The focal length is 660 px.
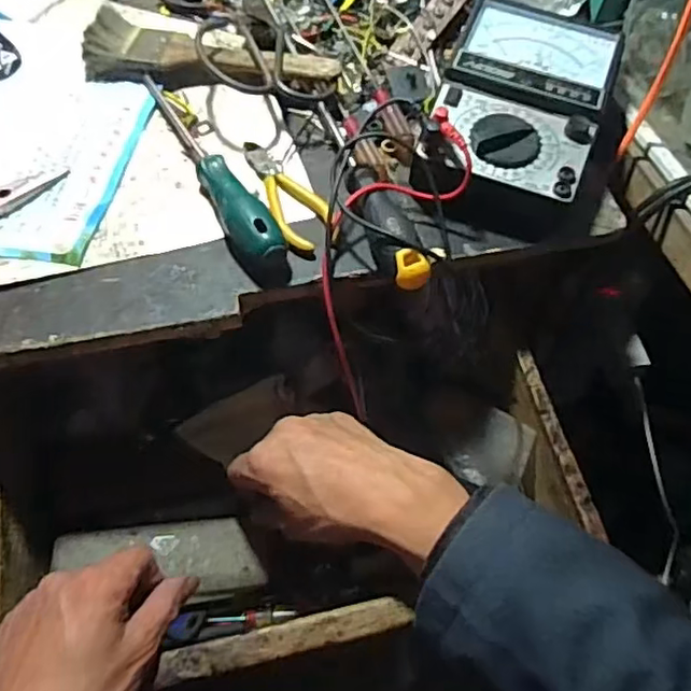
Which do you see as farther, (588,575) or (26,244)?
(26,244)

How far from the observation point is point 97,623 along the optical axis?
13.91 inches

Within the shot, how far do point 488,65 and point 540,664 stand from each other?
0.377 metres

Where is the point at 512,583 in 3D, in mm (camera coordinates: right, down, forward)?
(90, 129, 356)

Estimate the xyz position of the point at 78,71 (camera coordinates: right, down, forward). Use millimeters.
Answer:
(-203, -208, 502)

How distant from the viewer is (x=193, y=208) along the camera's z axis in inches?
17.52

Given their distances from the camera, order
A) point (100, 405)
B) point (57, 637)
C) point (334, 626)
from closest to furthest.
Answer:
1. point (57, 637)
2. point (334, 626)
3. point (100, 405)

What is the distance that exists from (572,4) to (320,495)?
456mm

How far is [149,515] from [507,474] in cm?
27.3

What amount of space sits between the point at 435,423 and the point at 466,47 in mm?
281

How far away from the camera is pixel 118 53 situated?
49.2cm

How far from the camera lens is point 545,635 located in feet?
1.150

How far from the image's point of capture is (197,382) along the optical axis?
1.730 ft

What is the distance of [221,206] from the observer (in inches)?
16.61

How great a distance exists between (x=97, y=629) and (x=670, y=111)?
1.700 ft

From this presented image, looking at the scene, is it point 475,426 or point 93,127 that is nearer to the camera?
point 93,127

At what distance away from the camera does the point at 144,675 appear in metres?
0.369

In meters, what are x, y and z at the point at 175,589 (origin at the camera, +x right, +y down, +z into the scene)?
(-0.105, 0.151, 0.408)

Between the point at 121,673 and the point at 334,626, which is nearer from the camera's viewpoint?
the point at 121,673

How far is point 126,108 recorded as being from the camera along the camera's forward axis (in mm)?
485

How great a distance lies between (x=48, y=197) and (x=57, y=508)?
21.8cm

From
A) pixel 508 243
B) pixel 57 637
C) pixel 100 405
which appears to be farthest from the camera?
pixel 100 405

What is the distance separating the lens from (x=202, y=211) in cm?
44.4
